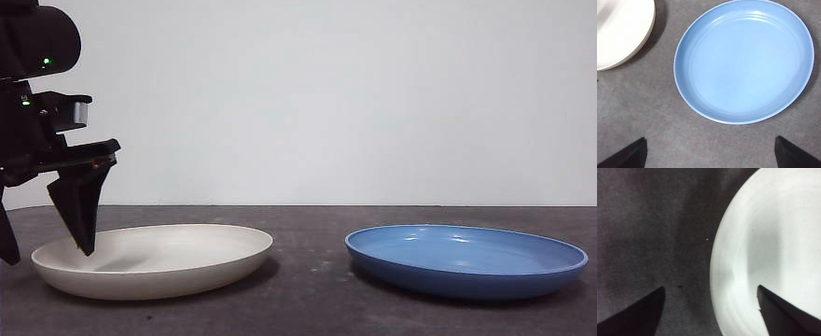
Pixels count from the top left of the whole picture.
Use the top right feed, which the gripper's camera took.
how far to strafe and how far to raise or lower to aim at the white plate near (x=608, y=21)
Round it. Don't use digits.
Left: twenty centimetres, then up: three centimetres.

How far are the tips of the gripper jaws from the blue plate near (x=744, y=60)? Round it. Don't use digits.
Twenty-five centimetres.

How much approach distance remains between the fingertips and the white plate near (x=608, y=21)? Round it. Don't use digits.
Thirty-seven centimetres.

